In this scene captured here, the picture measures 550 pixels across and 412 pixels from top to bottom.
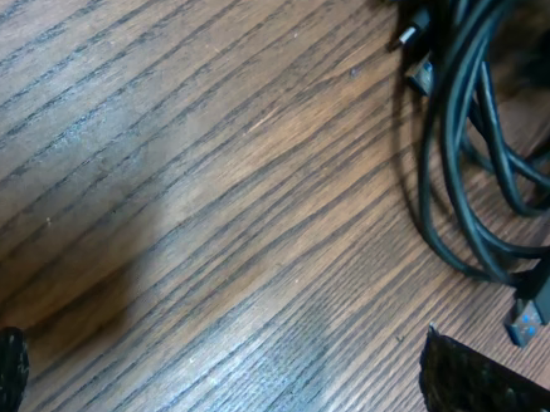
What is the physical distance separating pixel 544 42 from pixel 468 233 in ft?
0.251

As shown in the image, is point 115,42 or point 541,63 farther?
point 541,63

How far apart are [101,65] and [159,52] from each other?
0.055 ft

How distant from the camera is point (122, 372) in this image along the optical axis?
0.355 ft

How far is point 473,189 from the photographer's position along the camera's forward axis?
173 mm

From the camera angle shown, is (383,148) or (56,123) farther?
(383,148)

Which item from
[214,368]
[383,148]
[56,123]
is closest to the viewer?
[56,123]

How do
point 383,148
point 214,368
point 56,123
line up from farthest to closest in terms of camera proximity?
point 383,148, point 214,368, point 56,123

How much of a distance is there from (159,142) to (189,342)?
0.192ft

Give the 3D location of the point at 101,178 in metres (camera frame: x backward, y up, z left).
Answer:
(-0.105, 0.007, 0.047)

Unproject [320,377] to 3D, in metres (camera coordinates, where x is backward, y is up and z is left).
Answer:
(-0.139, -0.058, -0.015)

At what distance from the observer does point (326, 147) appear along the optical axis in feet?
0.456

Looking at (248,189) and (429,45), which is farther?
(429,45)

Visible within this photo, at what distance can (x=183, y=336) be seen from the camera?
116 millimetres

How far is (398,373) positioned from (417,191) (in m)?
0.068

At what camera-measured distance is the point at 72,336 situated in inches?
4.02

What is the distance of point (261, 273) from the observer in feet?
0.420

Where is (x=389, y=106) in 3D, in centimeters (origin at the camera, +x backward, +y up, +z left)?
(-15.1, 3.6, -4.0)

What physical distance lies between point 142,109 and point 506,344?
17.5 cm

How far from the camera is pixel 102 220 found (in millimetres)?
105

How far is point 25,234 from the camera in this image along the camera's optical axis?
0.317 ft

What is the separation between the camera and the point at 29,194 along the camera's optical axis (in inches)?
3.81

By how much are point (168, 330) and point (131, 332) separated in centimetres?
1.0
